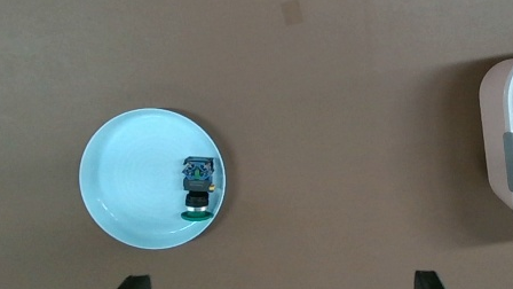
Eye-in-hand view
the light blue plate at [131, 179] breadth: 18.5 cm
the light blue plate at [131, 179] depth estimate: 58.1 cm
